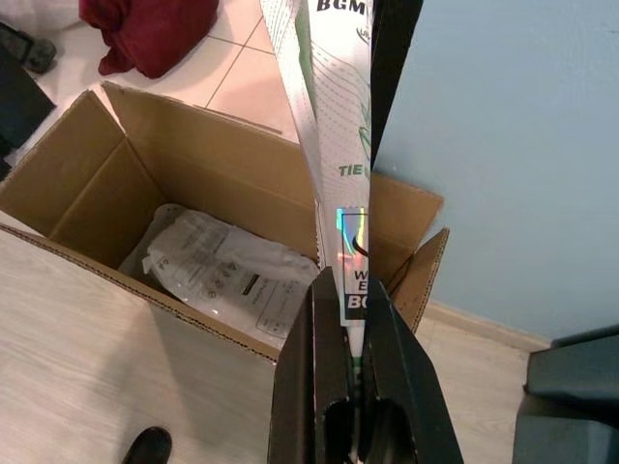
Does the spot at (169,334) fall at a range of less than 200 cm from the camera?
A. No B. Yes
B
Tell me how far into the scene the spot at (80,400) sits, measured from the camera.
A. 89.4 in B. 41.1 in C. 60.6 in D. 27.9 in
D
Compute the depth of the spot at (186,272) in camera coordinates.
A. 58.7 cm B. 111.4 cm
A
